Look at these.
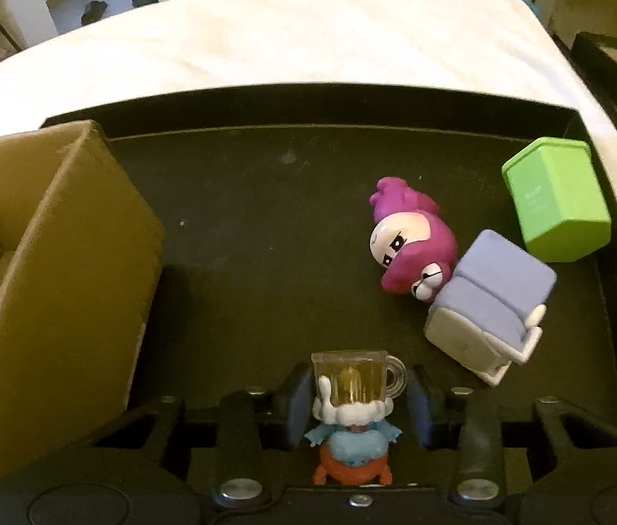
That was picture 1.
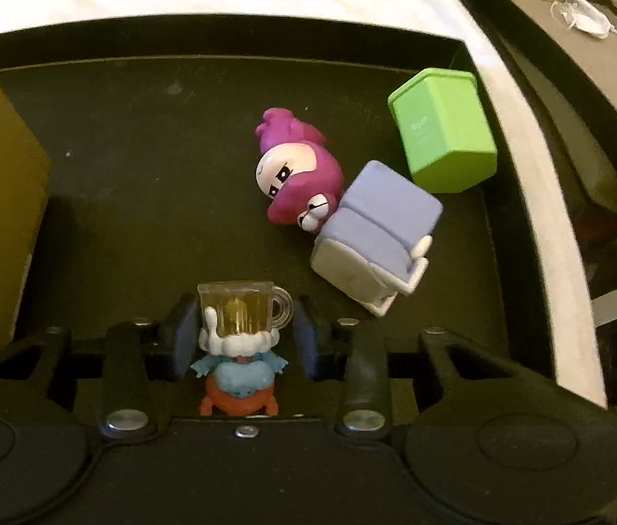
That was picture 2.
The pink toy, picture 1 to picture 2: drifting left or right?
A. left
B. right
A. left
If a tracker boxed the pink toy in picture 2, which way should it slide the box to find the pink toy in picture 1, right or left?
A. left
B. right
B. right
